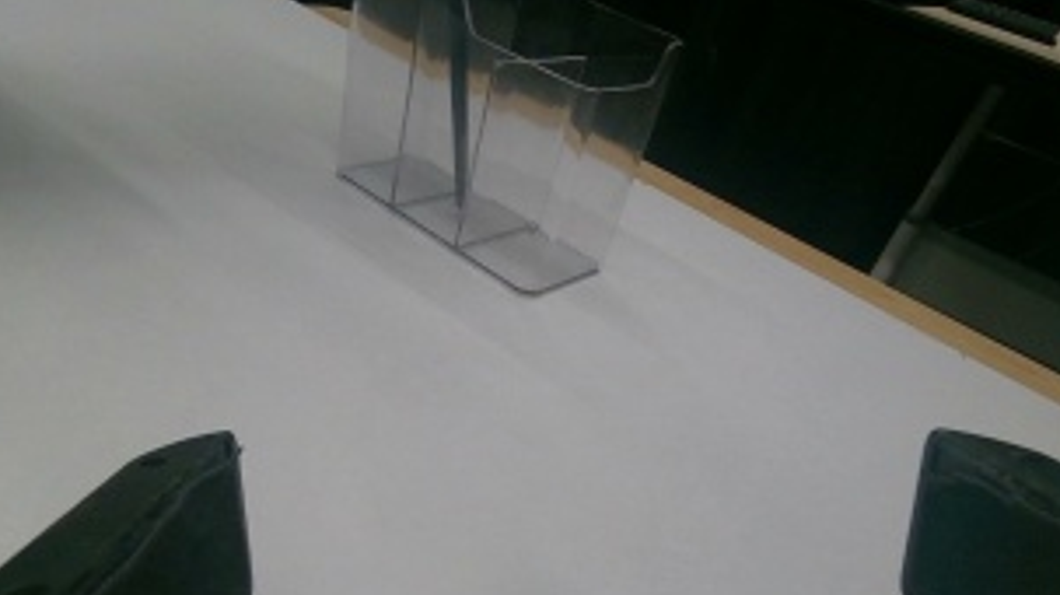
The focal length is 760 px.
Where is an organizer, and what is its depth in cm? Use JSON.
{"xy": [505, 85], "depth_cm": 28.1}
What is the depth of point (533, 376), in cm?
27.4
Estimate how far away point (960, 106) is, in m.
1.420
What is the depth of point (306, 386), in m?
0.239
